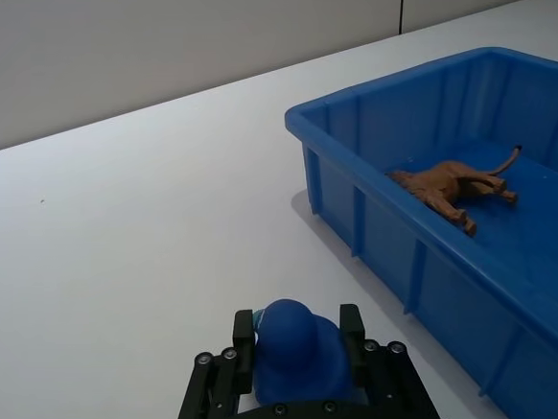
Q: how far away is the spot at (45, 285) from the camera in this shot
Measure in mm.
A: 235 mm.
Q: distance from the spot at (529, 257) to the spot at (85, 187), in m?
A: 0.324 m.
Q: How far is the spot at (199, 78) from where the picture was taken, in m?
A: 0.461 m.
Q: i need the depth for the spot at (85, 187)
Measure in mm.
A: 317 mm.
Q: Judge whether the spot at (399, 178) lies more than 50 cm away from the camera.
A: No.
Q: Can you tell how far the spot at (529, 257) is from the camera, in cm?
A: 20.8 cm.
